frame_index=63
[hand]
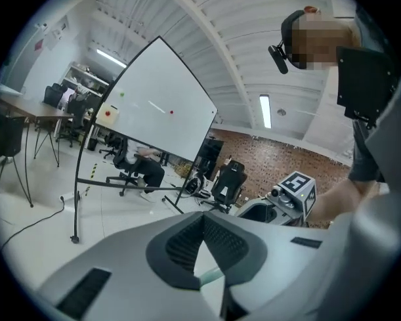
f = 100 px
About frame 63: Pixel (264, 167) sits 3.5 meters from the camera.
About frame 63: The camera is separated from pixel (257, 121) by 3.8 meters.
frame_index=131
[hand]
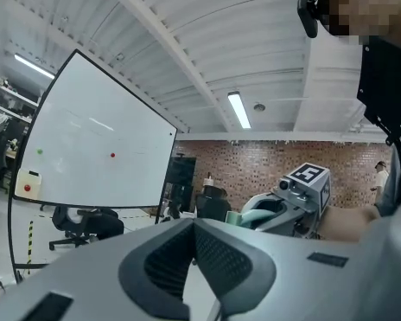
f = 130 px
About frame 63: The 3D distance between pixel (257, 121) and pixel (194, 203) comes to 4.1 meters.
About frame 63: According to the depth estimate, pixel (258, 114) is 3.3 meters from the camera.
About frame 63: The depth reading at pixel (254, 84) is 2.2 meters.
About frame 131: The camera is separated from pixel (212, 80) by 2.6 meters.
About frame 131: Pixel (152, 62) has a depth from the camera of 2.3 meters.
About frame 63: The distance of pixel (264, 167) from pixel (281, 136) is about 1.5 meters.
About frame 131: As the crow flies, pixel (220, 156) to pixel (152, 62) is 3.5 meters.
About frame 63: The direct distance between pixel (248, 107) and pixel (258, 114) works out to 0.7 meters.
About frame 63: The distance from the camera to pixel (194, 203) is 2.5 meters.
